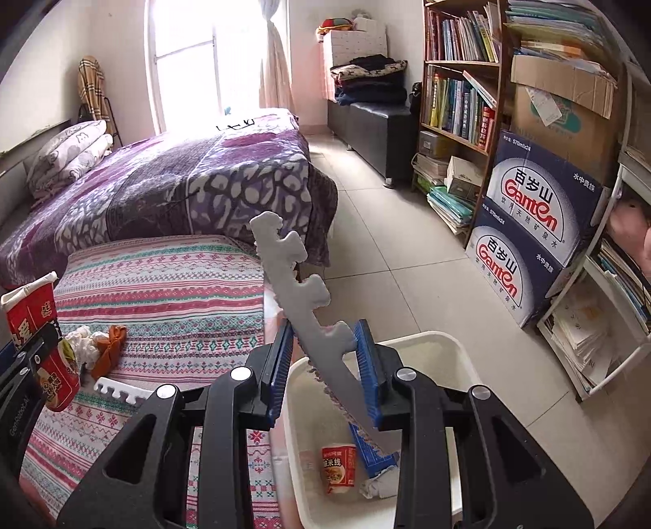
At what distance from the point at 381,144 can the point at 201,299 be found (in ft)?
3.61

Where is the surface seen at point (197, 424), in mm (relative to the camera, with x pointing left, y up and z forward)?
(41, -51, 61)

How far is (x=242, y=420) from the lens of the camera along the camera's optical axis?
0.06m

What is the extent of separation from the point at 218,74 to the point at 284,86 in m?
0.70

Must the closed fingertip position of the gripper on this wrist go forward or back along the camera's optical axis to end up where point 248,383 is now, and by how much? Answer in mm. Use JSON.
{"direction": "back", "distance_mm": 57}

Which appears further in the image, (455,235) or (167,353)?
(455,235)

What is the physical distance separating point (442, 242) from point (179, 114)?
104.93 inches

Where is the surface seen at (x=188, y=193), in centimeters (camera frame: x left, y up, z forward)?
(30.6, 16.2, 48.3)

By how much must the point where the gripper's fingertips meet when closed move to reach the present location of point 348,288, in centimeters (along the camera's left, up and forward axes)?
(-6.3, -2.8, 58.4)

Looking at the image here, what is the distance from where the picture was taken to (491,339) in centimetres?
55.2

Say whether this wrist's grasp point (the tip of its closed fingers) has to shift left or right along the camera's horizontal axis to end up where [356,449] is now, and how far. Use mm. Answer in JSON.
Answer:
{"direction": "right", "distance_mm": 53}

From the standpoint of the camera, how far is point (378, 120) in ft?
3.43

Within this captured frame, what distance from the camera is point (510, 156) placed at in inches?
20.37

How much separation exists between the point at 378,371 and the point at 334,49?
2080 mm

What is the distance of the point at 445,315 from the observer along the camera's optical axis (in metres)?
0.63

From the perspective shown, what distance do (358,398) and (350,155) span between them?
1.76 m

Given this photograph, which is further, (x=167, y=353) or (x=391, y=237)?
(x=391, y=237)

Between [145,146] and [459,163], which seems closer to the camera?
[459,163]

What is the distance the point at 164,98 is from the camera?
1740 mm

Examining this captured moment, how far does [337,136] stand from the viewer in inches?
81.85

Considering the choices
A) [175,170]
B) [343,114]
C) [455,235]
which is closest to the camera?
[175,170]

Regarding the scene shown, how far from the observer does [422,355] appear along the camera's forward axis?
0.30 m

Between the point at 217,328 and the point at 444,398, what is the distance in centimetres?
29.3

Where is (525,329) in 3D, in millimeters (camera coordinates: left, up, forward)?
(-597, -190, 553)

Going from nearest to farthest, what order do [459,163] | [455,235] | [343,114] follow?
[459,163]
[455,235]
[343,114]

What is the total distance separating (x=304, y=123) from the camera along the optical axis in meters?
2.19

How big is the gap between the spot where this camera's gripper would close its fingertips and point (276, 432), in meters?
0.16
